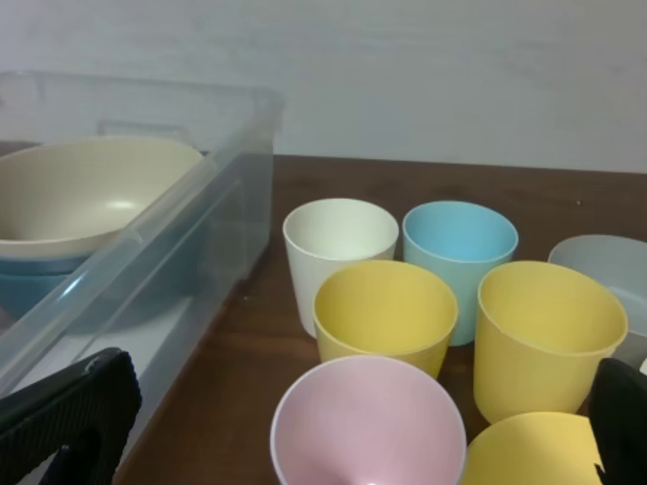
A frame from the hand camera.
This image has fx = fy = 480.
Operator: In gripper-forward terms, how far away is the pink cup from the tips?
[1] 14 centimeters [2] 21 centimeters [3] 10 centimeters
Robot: 3
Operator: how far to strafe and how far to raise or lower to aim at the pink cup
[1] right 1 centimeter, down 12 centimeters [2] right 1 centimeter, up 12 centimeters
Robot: 1
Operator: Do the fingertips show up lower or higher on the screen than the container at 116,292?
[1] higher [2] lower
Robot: 2
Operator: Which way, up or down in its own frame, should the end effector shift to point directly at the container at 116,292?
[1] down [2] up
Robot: 1
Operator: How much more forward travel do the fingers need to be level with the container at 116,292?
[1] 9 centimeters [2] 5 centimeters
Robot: 1
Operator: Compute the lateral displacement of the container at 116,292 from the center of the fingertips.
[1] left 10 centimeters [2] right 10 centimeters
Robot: 1
